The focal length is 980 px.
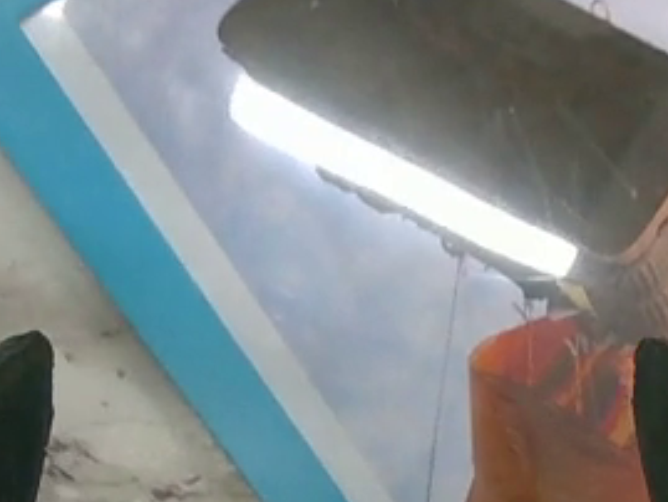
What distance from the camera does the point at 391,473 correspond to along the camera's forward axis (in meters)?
0.301

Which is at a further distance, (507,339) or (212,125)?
(507,339)

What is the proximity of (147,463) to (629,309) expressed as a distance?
0.540 ft

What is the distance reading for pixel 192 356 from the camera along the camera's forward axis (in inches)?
10.61

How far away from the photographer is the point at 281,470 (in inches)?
11.12

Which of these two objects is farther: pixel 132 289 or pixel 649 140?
pixel 649 140

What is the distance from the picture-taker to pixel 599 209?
1.036 feet

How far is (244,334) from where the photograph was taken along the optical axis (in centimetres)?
27.9

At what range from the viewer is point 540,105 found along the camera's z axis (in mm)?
303

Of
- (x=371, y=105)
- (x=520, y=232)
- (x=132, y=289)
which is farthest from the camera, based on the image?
(x=520, y=232)

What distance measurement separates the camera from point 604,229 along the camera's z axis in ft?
1.042

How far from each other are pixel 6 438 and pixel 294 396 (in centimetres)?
15.8

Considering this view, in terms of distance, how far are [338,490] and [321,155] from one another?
9.9cm

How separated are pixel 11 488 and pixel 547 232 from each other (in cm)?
21.1

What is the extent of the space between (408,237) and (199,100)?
74mm

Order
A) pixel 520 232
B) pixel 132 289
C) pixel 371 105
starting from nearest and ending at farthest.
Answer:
pixel 132 289 < pixel 371 105 < pixel 520 232

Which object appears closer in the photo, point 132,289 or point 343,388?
point 132,289

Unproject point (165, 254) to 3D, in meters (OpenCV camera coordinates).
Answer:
(-0.045, 0.001, 0.264)

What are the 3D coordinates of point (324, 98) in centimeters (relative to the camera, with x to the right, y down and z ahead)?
(-0.3, -4.4, 27.8)

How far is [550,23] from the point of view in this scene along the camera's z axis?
300mm

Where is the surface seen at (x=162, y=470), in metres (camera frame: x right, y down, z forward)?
(-0.050, 0.064, 0.287)

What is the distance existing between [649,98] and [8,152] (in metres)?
0.200

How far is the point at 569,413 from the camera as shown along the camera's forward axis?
1.058ft
